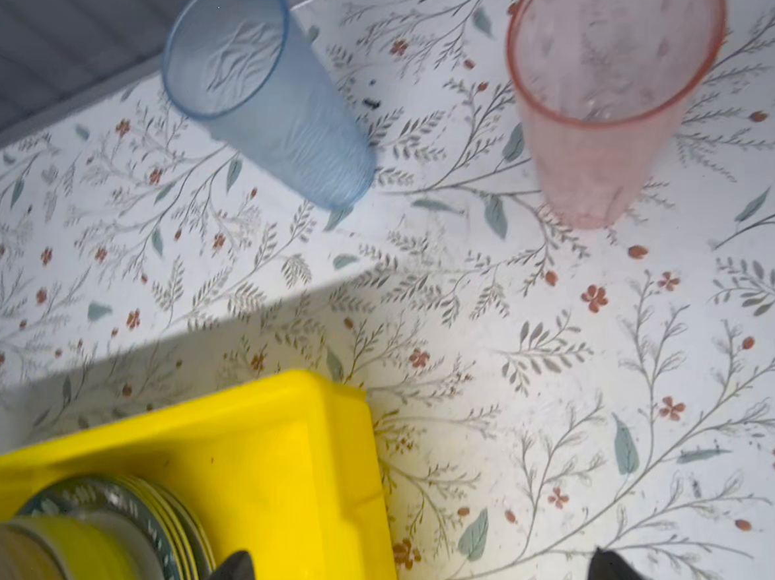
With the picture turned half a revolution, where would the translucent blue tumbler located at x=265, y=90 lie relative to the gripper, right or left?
right
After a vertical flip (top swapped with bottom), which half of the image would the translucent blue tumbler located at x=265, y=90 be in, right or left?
left
